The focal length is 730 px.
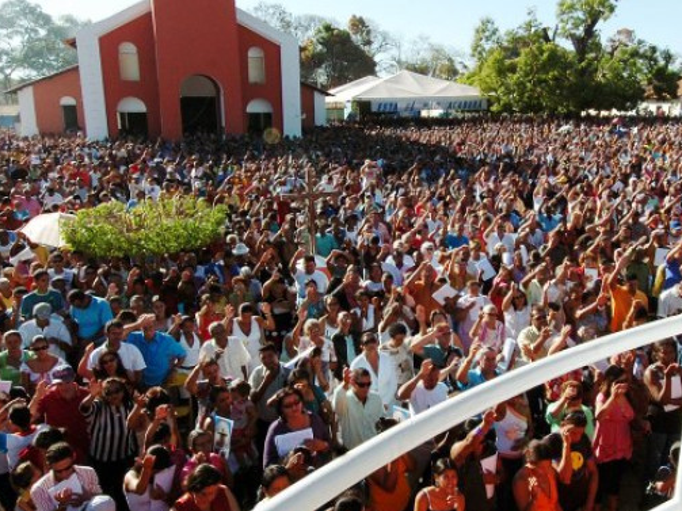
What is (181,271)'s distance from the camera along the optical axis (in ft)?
27.2

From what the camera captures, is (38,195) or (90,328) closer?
(90,328)

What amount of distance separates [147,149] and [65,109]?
13059mm

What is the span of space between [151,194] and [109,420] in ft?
30.8

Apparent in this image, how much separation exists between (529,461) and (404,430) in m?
3.19

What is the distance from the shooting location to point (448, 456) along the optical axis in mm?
4121

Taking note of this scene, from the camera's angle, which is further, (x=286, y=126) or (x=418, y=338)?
(x=286, y=126)

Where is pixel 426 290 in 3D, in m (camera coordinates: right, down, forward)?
(0.86, 0.35, 7.20)

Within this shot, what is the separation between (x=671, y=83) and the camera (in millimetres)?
38207

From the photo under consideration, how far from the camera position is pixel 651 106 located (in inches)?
2146

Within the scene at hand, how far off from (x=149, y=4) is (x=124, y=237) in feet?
79.5

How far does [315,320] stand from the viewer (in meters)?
6.05

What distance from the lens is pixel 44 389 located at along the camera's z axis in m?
5.25

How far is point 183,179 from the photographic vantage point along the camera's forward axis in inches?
627

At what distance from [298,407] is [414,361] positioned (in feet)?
5.27

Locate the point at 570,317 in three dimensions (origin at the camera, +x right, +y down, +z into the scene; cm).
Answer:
(217, 59, 666)

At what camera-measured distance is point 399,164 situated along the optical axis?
17534 mm

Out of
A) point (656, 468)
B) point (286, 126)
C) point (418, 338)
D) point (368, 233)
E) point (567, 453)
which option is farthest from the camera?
point (286, 126)

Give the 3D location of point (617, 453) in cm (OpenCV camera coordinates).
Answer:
(184, 132, 465)

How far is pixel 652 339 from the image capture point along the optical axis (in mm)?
1477

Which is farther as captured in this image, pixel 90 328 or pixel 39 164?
pixel 39 164

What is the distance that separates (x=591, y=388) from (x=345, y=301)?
2885 millimetres

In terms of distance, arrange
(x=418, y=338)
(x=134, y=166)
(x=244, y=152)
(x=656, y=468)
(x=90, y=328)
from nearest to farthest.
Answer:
(x=656, y=468)
(x=418, y=338)
(x=90, y=328)
(x=134, y=166)
(x=244, y=152)
